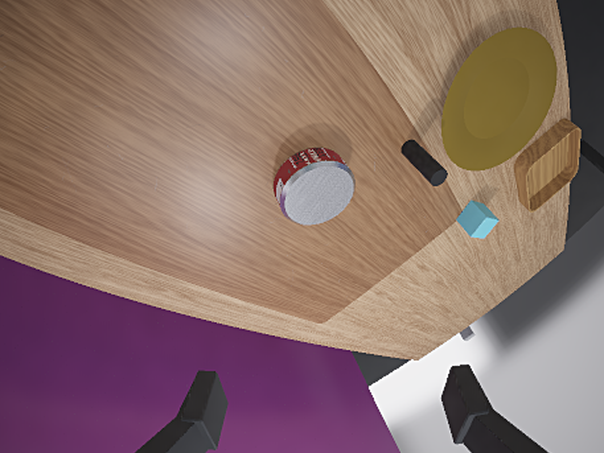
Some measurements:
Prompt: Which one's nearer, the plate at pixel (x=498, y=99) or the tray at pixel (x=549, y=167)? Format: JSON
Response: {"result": "plate"}

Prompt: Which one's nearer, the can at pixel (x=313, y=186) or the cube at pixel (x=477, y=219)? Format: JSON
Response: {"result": "can"}

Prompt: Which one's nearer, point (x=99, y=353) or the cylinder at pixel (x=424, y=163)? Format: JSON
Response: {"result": "cylinder at pixel (x=424, y=163)"}

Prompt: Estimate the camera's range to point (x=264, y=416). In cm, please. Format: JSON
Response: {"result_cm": 72.3}

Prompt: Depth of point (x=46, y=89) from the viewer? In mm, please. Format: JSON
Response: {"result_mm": 206}

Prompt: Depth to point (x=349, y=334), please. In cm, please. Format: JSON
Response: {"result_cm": 70.6}

